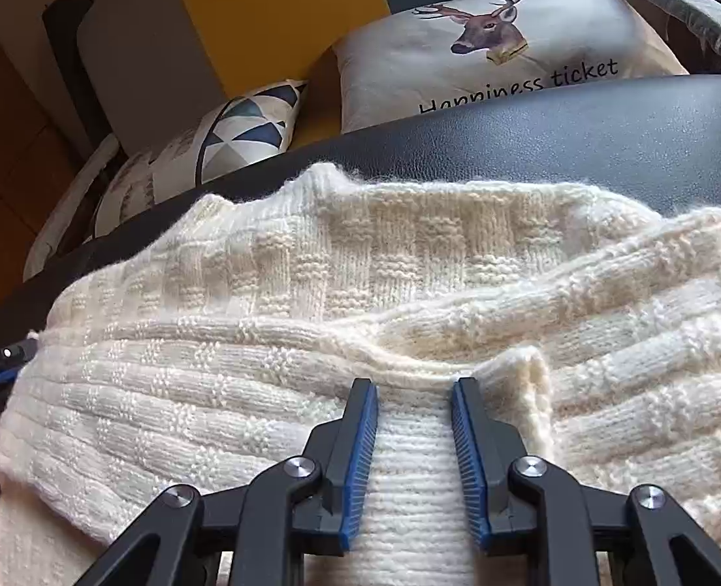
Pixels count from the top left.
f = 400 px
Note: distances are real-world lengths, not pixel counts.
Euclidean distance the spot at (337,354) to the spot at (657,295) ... 115 millimeters
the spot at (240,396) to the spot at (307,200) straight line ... 99 millimeters
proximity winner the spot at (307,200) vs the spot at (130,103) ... the spot at (307,200)
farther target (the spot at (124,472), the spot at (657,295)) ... the spot at (124,472)
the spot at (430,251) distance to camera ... 164 millimeters
